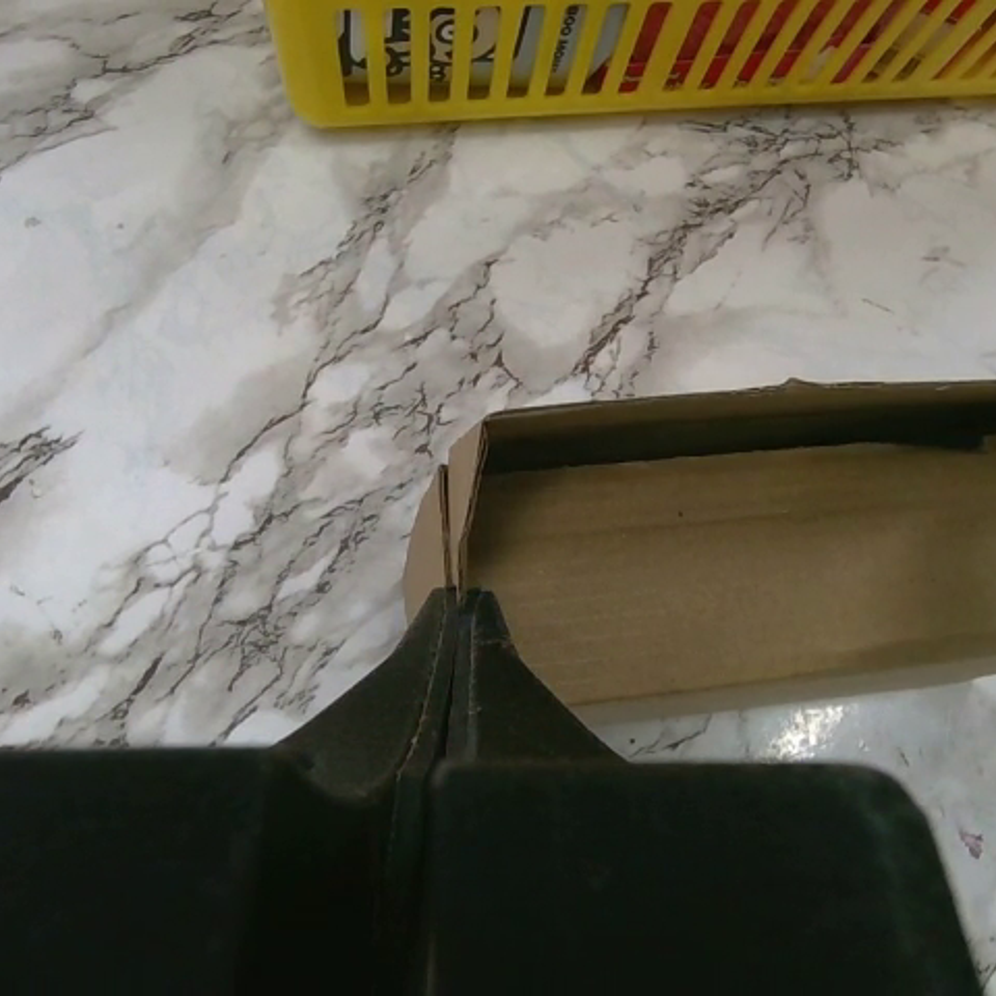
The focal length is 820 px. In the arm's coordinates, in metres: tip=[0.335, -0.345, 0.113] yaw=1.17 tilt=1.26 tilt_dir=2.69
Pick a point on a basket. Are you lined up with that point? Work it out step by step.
Basket: pixel (496, 61)
Where the gripper would land if it went straight down: (429, 693)
Gap right in the picture ≈ 0.013 m
Gap up in the picture ≈ 0.202 m
Picture right, in the arm's axes = (cos(yaw), sin(yaw)) = (cos(1.17), sin(1.17)) = (0.390, 0.921)
Picture up, in the arm's axes = (-sin(yaw), cos(yaw)) = (-0.921, 0.390)
Move = gap right × picture right + gap up × picture up = 0.013 × (0.390, 0.921) + 0.202 × (-0.921, 0.390) = (-0.181, 0.091) m
New position = tip + move = (0.335, -0.345) + (-0.181, 0.091) = (0.154, -0.254) m
Length of the move = √((-0.181)² + 0.091²) = 0.203 m
Lined up (within 0.02 m)? 0.203 ≥ 0.02, so no
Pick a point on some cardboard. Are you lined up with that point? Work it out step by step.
Cardboard: pixel (795, 540)
Where the gripper would land if it went straight down: (429, 693)
Gap right in the picture ≈ 0.069 m
Gap up in the picture ≈ 0.017 m
Picture right, in the arm's axes = (cos(yaw), sin(yaw)) = (cos(1.17), sin(1.17)) = (0.390, 0.921)
Picture up, in the arm's axes = (-sin(yaw), cos(yaw)) = (-0.921, 0.390)
Move = gap right × picture right + gap up × picture up = 0.069 × (0.390, 0.921) + 0.017 × (-0.921, 0.390) = (0.011, 0.070) m
New position = tip + move = (0.335, -0.345) + (0.011, 0.070) = (0.346, -0.275) m
Length of the move = √(0.011² + 0.070²) = 0.071 m
Lined up (within 0.02 m)? 0.071 ≥ 0.02, so no
